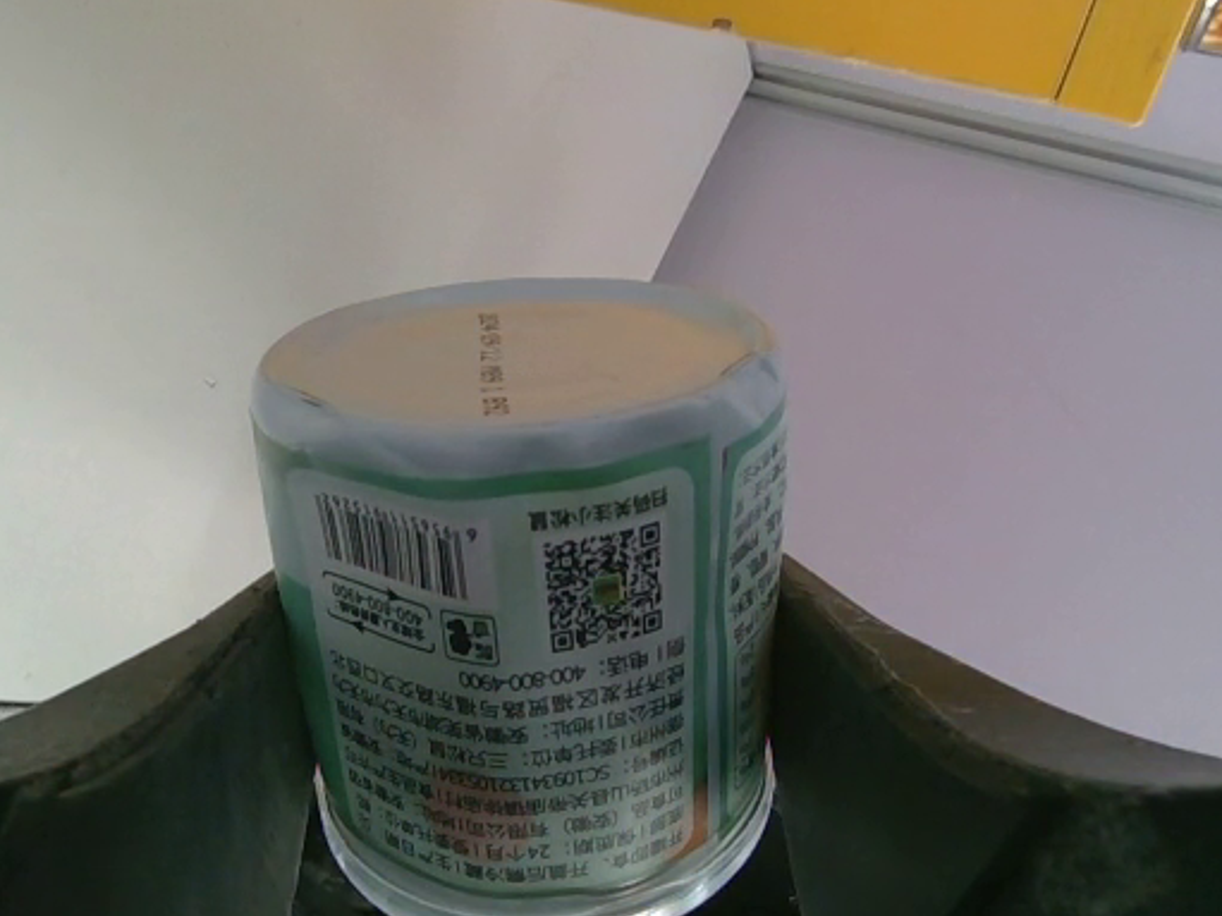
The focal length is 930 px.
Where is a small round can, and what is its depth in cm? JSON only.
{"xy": [527, 474], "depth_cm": 8.8}
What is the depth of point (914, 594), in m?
0.815
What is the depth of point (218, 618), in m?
0.112
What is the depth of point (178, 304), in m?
0.434
